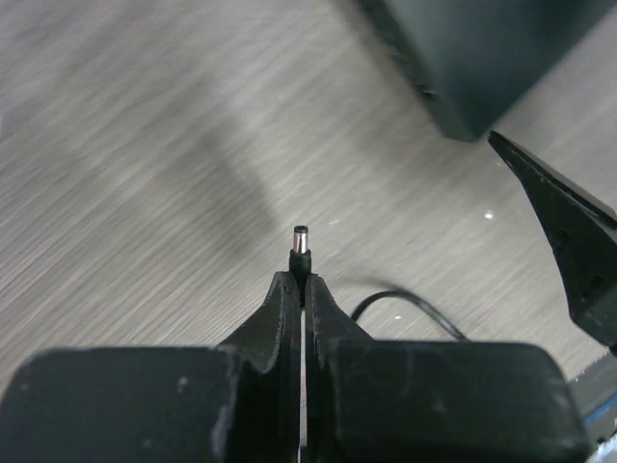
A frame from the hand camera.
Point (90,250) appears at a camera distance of 16.6 cm.
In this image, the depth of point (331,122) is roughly 17.6 cm.
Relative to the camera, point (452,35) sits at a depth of 15.0 cm.
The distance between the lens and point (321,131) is 17.6 cm.
